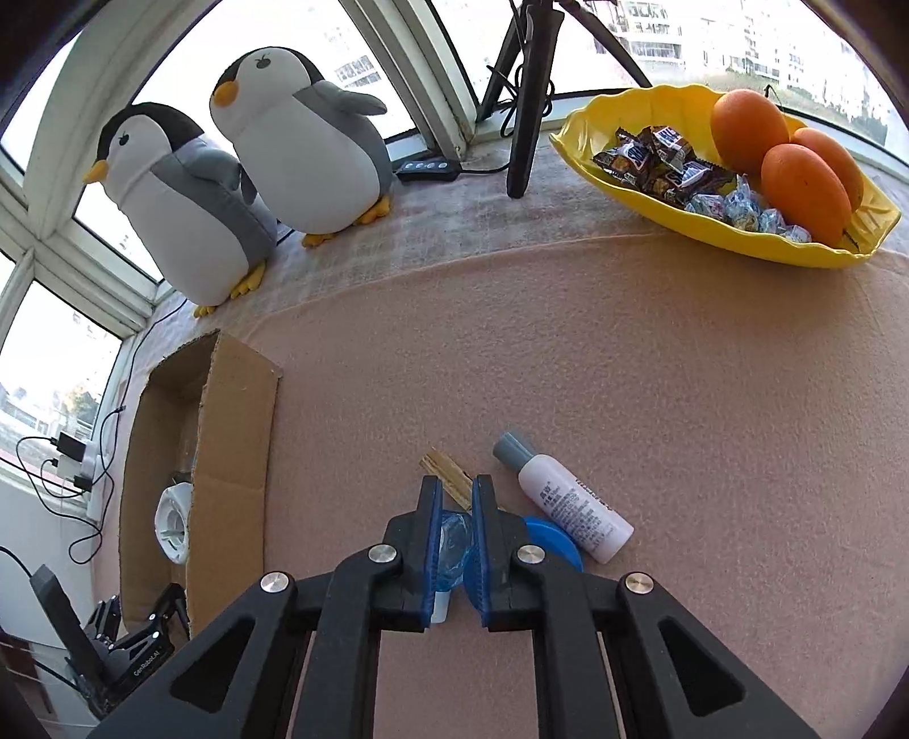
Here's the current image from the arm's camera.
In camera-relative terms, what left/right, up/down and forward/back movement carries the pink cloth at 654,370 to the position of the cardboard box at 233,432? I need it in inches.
left 9.5, down 1.4, forward 1.5
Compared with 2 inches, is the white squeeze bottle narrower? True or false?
True.
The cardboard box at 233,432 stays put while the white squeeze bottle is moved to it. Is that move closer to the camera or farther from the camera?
farther
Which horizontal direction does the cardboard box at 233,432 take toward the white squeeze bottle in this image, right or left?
right
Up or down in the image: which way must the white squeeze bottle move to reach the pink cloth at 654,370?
up
